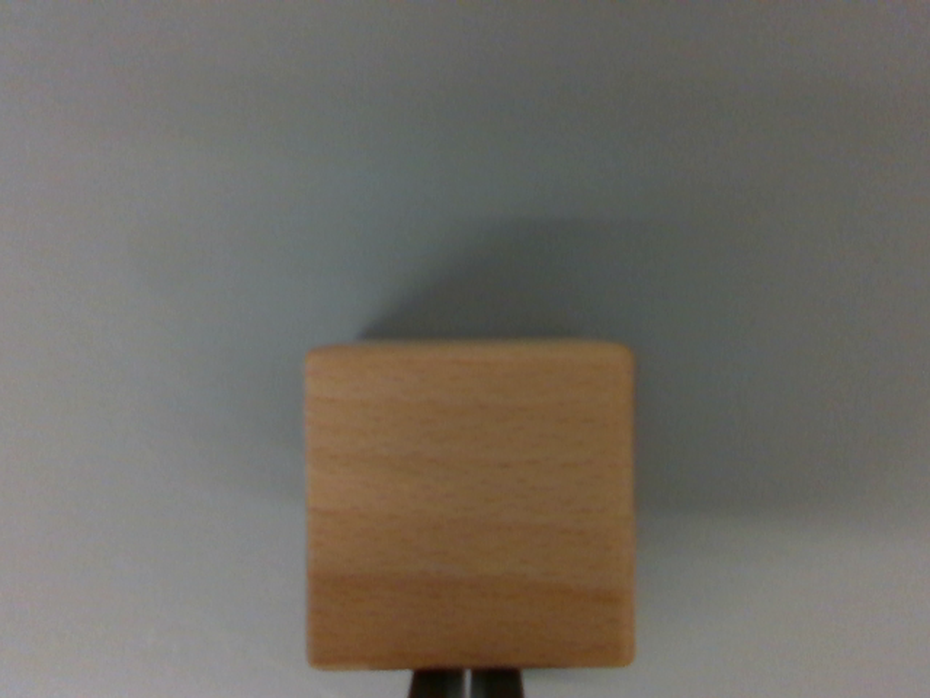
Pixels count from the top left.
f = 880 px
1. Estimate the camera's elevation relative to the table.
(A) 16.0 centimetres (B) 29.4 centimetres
A
